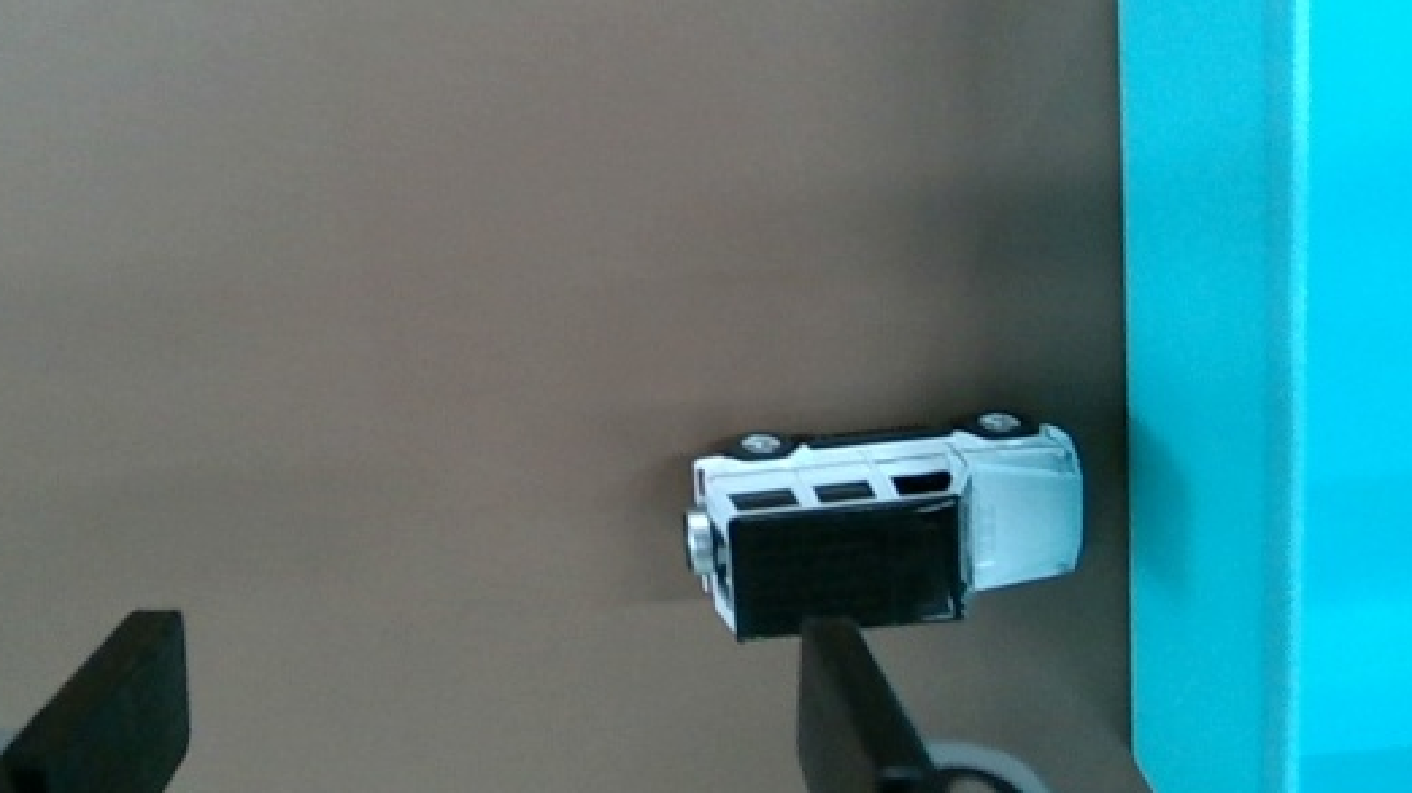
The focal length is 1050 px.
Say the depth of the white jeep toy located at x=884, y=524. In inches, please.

About 12.4in.

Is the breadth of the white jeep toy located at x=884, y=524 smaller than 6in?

yes

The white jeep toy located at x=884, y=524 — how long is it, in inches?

Around 5.0in, longest side.

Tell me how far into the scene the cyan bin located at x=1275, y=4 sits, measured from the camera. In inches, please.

The camera is 8.3in from the cyan bin located at x=1275, y=4.

